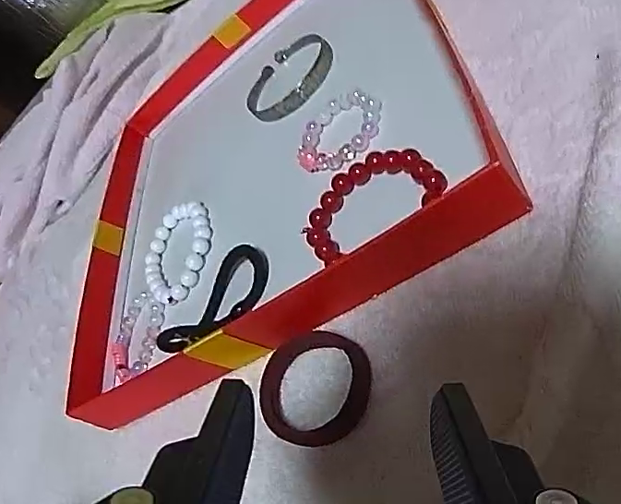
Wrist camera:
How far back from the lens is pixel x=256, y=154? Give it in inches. 12.7 in
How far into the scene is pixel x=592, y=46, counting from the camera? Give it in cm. 19.9 cm
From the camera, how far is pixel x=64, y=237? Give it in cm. 56.9 cm
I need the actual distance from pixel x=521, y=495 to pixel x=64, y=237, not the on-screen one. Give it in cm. 57.4 cm
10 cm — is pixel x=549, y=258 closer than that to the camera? No
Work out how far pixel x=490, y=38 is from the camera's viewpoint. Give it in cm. 24.2 cm
